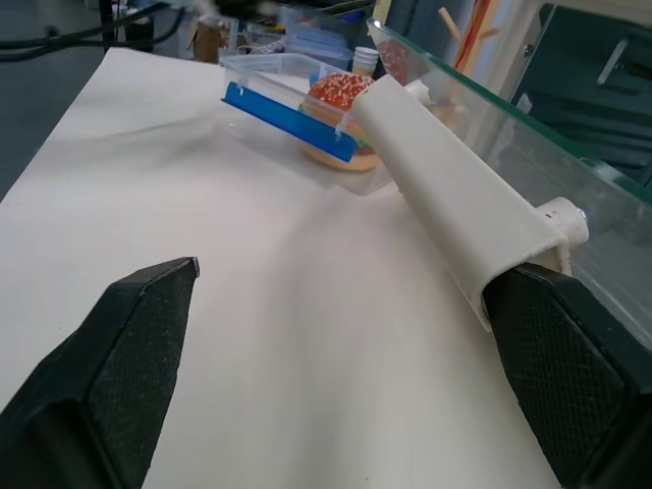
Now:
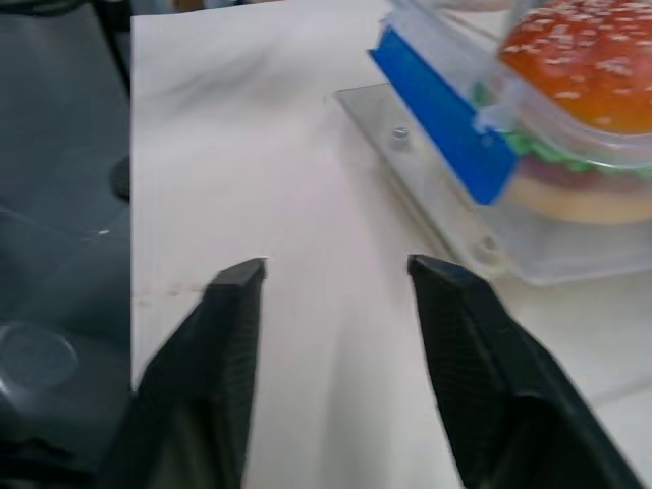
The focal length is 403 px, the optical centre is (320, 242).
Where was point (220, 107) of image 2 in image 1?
[160, 171]
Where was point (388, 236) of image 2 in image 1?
[267, 385]
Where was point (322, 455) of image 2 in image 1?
out of view
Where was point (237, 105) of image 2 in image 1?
[180, 174]
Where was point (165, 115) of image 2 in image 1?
[97, 163]
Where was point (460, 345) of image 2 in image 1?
on the gripper
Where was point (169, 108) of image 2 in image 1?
[106, 156]
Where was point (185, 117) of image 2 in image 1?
[117, 172]
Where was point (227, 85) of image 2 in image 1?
[181, 148]
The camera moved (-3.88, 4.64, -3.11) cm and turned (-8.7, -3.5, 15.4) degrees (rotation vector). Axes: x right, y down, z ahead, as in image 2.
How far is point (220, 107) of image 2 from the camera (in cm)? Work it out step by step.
In image 1: (160, 171)
Lens distortion: small
With the camera's turn undone = (160, 171) rotated by (8.7, 3.5, -15.4) degrees = (162, 152)
Shift in x = 162 - 220 = -58 px
Pixels from centre = 162 - 320 = -158 px
Depth = (focal length · move right - pixels from centre · move ahead) / shift = (403 · (-3.88) - (-158) · (-3.11)) / (-58) = (-1563.64 - 491.38) / (-58) = -2055.02 / (-58) = 35.4 cm
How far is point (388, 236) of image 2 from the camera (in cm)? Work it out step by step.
In image 1: (267, 385)
Lens distortion: small
With the camera's turn undone = (267, 385) rotated by (8.7, 3.5, -15.4) degrees = (323, 325)
Shift in y = 325 - 236 = 89 px
Pixels from centre = 325 - 242 = 83 px
Depth = (focal length · move down - pixels from centre · move ahead) / shift = (403 · 4.64 - 83 · (-3.11)) / 89 = (1869.92 - (-258.13)) / 89 = 2128.05 / 89 = 23.9 cm
